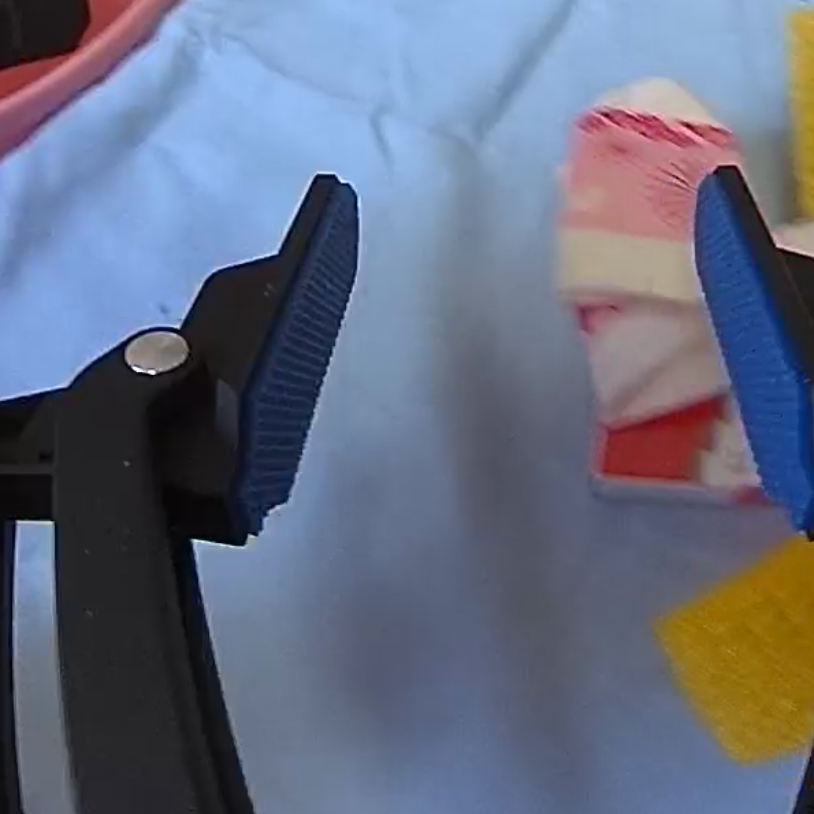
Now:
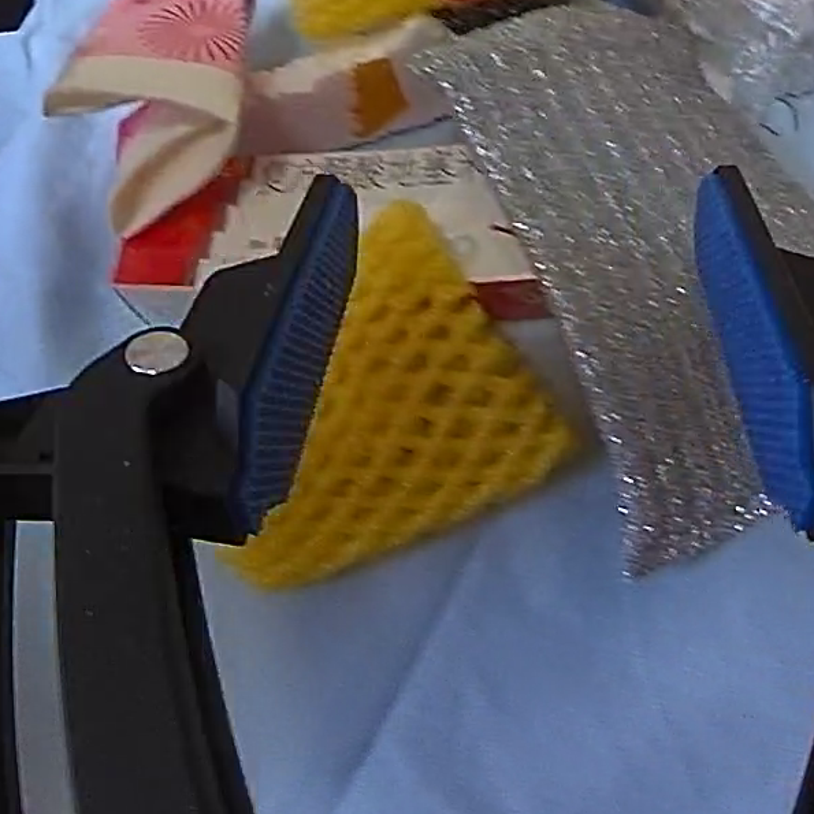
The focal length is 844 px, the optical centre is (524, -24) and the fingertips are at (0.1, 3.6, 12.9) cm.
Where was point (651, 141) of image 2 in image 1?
out of view
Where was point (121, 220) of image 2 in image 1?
[615, 408]
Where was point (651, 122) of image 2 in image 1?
out of view
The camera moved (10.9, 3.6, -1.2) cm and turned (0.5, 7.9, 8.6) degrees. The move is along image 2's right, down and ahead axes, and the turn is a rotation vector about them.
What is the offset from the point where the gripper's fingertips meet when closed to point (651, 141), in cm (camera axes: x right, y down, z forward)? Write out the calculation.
In image 1: out of view, so can't triangulate
Depth: about 18.2 cm
Right of the camera = (x - centre x) * depth / focal length = (651 - 524) * 18.2 / 844 = 2.7 cm
Down from the camera = (y - centre y) * depth / focal length = (141 - (-24)) * 18.2 / 844 = 3.6 cm
From the fingertips = (right, down, depth) - fingertips = (2.7, 3.6, 18.2) - (0.1, 3.6, 12.9) = (2.6, 0.0, 5.3) cm
Between the fingers? no
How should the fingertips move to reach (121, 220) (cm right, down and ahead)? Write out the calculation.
In image 1: (615, 408)
Lens distortion: too large to triangulate
Depth: about 18.4 cm
Right of the camera: about -9.9 cm
Down from the camera: about 6.0 cm
From the fingertips = (right, down, depth) - fingertips = (-9.9, 6.0, 18.4) - (0.1, 3.6, 12.9) = (-10.0, 2.4, 5.5) cm
Between the fingers? no
